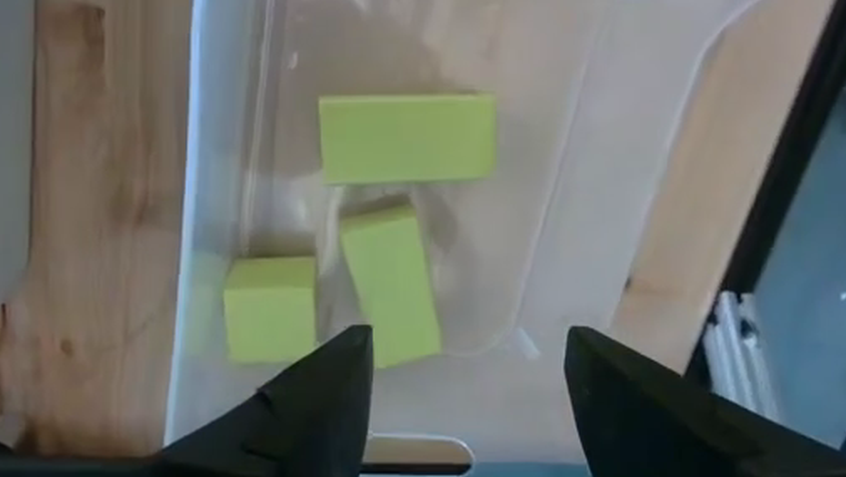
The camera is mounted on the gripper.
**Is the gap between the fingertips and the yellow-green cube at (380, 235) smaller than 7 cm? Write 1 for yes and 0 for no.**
0

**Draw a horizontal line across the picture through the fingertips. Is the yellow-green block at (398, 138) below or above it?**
In the picture, the yellow-green block at (398, 138) is above the fingertips.

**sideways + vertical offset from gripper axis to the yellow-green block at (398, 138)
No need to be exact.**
You'd move 2 cm left and 3 cm up.

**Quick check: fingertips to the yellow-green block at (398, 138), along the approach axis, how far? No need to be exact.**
Around 9 cm forward.

